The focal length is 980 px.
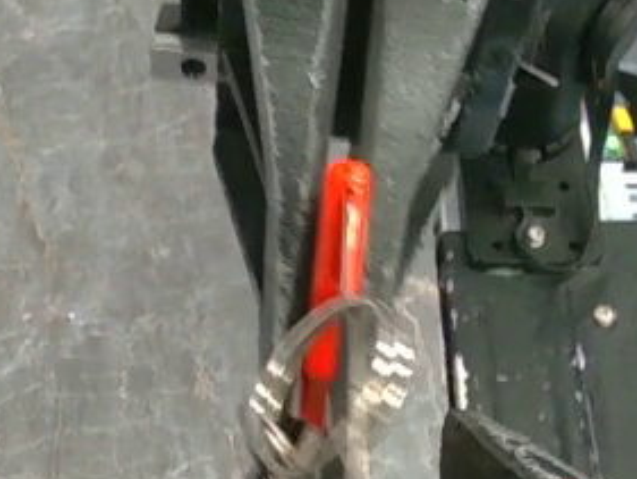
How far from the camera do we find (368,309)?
0.484 ft

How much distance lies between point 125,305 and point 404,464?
0.166 m

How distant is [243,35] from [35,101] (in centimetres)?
43.3

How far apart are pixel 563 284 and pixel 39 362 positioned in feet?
0.900

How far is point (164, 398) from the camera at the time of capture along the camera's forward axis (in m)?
0.482

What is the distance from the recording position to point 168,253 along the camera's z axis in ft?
1.749

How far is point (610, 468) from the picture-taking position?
47.0cm

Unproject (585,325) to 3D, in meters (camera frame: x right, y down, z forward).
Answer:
(0.133, 0.045, 0.515)

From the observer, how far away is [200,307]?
514 millimetres

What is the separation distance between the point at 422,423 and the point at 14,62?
34.4 cm

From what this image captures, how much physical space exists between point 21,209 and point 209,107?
0.130m

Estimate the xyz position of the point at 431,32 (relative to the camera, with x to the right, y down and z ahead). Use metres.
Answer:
(0.017, -0.033, 0.163)

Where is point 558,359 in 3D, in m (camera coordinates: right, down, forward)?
(0.117, 0.061, 0.504)

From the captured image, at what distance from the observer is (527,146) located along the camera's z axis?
0.557 meters

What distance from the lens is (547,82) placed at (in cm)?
51.1

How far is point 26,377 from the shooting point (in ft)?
1.590

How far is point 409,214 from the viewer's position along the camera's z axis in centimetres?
16.8
